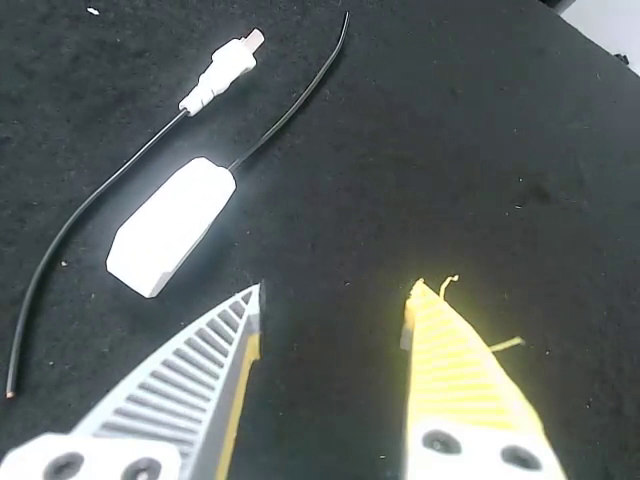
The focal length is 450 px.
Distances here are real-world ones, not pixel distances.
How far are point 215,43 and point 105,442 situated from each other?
0.665 feet

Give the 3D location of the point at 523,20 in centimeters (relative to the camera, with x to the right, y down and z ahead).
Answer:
(16.8, -16.7, 35.7)

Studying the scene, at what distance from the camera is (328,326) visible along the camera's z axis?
192 mm

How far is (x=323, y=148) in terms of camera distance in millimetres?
228

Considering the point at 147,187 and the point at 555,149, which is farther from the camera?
the point at 555,149

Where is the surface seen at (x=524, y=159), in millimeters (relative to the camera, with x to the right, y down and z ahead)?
(138, -48, 293)

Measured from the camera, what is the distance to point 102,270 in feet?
0.557

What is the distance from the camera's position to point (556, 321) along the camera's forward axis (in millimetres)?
250

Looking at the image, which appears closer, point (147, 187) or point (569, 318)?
point (147, 187)

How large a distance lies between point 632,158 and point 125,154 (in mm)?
354

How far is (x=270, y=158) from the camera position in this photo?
21.4cm

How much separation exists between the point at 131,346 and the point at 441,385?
116 millimetres

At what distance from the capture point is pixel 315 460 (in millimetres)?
170

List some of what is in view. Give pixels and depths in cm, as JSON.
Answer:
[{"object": "black desk", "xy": [449, 150], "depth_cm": 26.5}, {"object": "small two-prong plug", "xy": [220, 72], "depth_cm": 20.3}, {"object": "white block", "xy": [169, 228], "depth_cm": 15.2}]

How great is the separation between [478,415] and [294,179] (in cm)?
15.0

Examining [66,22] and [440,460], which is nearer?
[440,460]

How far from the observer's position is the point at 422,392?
89 millimetres

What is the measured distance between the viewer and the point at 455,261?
0.764 feet
